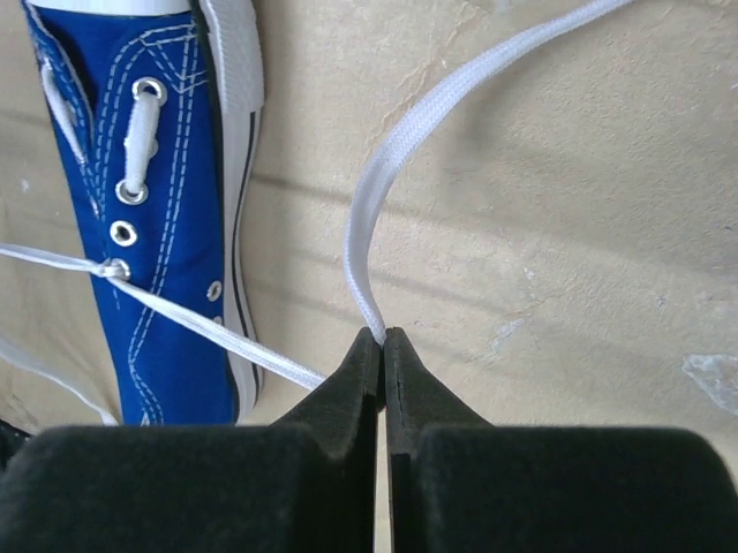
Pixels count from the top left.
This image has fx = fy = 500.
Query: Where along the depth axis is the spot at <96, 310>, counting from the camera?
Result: 29.8 centimeters
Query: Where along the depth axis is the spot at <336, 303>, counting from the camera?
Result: 22.7 centimeters
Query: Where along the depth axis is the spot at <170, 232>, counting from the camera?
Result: 18.0 centimeters
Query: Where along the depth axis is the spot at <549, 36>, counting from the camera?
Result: 15.1 centimeters
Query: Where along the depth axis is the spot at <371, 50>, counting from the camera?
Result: 17.4 centimeters
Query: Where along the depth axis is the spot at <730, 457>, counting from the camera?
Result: 18.6 centimeters
